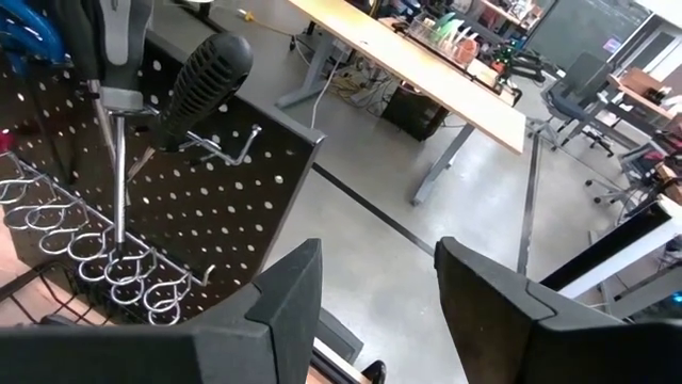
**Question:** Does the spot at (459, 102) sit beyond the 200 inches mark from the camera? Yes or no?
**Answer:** no

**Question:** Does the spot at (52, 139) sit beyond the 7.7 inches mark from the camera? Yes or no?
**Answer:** yes

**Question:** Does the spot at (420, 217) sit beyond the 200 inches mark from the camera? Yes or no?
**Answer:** no

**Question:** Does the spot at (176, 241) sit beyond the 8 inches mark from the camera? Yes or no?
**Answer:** yes

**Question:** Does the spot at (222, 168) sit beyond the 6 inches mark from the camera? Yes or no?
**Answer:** yes

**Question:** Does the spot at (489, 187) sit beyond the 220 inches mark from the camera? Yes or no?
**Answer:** no

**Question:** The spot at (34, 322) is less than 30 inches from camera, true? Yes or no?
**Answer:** yes

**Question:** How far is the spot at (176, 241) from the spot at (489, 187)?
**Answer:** 122.8 inches

